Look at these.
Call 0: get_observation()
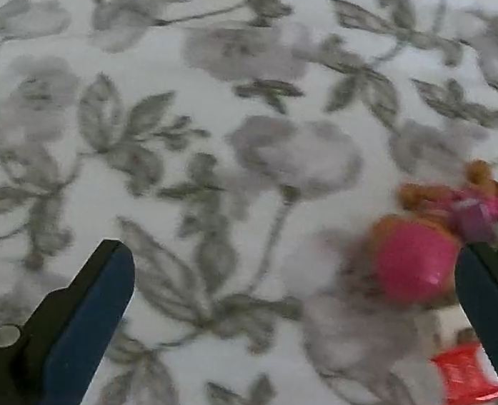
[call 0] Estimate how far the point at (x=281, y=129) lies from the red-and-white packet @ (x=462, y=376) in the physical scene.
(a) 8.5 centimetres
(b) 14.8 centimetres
(b) 14.8 centimetres
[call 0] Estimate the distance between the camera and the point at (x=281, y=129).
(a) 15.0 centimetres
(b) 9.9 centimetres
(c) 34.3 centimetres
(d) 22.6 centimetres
(d) 22.6 centimetres
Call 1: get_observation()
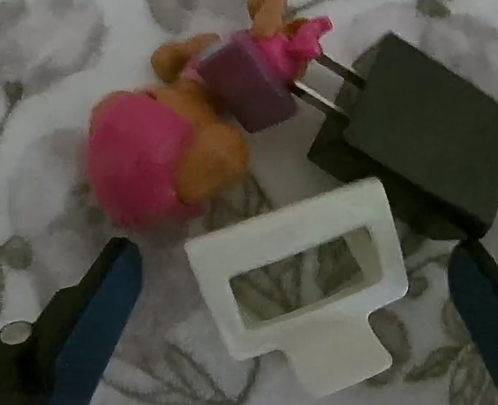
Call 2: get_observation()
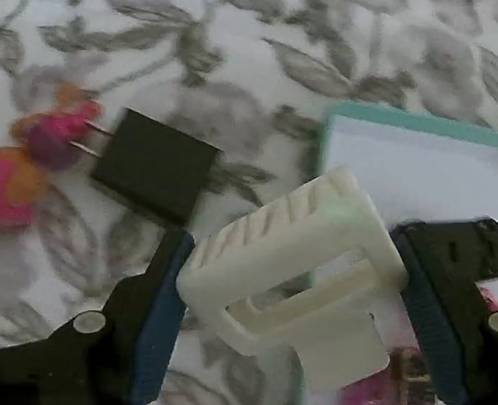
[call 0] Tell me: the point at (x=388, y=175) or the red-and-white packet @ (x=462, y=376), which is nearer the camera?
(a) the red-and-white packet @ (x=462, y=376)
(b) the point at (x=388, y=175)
(a) the red-and-white packet @ (x=462, y=376)
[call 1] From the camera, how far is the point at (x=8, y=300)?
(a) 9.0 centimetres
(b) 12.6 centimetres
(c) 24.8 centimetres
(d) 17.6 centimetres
(b) 12.6 centimetres
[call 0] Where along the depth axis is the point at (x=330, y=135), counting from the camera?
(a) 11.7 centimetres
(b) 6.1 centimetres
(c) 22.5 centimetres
(c) 22.5 centimetres
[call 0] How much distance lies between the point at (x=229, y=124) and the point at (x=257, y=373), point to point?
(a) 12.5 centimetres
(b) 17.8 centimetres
(a) 12.5 centimetres
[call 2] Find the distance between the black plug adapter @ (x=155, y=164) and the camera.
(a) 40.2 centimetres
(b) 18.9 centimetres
(b) 18.9 centimetres
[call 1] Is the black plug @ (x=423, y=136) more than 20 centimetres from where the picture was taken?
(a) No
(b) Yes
(a) No
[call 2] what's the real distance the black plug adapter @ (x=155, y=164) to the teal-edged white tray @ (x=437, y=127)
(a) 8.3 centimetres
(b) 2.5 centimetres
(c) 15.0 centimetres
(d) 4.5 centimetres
(c) 15.0 centimetres
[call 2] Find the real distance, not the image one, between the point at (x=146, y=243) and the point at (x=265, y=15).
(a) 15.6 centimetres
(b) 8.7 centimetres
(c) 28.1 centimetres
(a) 15.6 centimetres
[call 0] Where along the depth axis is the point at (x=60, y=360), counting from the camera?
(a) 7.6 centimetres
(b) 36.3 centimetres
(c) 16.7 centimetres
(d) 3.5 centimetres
(a) 7.6 centimetres
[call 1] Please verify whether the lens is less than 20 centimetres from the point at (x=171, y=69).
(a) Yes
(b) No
(a) Yes
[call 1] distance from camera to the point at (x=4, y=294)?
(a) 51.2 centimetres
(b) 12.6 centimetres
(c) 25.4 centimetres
(b) 12.6 centimetres
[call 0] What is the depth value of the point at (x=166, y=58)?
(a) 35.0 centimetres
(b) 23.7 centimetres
(b) 23.7 centimetres
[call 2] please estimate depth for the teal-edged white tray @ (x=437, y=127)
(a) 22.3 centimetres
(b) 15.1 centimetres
(a) 22.3 centimetres
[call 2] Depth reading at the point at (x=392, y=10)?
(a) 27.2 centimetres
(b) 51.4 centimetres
(a) 27.2 centimetres
